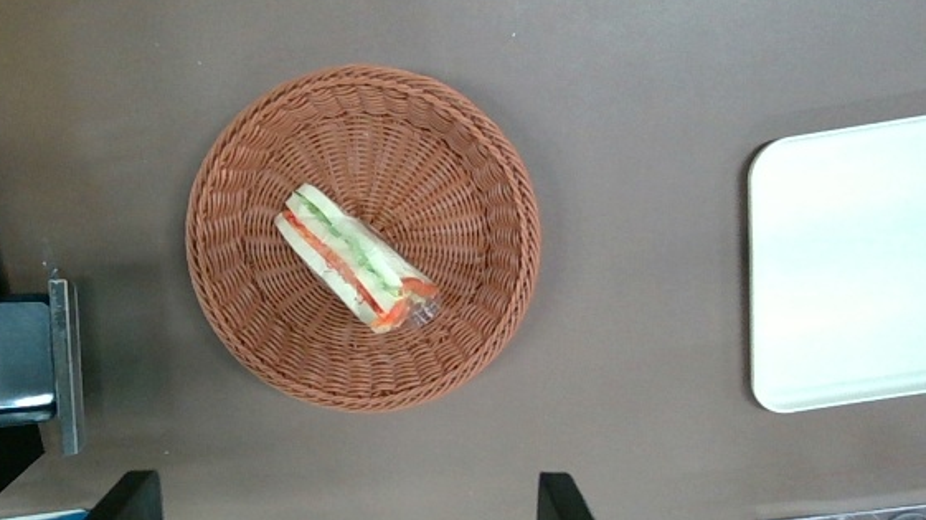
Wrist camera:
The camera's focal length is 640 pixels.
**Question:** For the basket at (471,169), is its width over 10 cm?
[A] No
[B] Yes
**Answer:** B

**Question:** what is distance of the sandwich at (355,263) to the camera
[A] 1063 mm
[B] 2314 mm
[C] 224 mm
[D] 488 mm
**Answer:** D

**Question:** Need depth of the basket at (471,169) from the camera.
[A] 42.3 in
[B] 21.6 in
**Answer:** B

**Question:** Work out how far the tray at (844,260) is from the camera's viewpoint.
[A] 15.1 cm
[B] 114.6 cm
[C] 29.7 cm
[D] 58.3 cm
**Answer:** D

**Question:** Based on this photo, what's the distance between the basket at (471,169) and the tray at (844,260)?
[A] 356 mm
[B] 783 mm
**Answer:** A

